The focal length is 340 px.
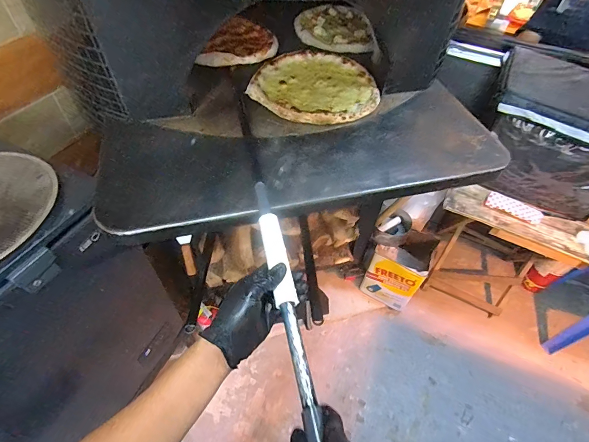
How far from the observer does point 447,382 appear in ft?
5.036

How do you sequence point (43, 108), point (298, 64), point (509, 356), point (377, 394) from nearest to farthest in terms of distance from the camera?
point (298, 64)
point (43, 108)
point (377, 394)
point (509, 356)

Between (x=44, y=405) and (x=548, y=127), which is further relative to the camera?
(x=548, y=127)

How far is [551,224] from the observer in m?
1.214

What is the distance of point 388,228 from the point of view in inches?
58.43

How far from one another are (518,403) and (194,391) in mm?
1675

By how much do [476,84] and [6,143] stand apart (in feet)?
5.857

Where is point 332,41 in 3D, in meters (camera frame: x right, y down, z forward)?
(0.113, -0.531, 0.999)

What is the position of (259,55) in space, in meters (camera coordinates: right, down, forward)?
(-0.092, -0.439, 0.897)

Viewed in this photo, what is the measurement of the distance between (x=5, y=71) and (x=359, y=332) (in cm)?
167.7

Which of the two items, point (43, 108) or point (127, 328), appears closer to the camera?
point (127, 328)

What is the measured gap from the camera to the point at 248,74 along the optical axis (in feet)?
2.786

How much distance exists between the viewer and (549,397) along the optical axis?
1479 millimetres

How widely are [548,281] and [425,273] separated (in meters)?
0.807

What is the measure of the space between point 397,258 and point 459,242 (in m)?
0.520

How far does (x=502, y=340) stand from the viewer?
1.665 m

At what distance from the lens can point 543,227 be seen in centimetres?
121.1

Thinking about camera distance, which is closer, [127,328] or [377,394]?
[127,328]

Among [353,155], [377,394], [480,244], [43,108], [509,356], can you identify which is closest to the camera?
[353,155]

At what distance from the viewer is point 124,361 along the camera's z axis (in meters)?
1.079

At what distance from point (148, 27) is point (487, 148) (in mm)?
688

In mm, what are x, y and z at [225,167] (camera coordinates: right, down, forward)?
(-132, -101, 647)

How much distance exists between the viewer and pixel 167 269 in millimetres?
1114
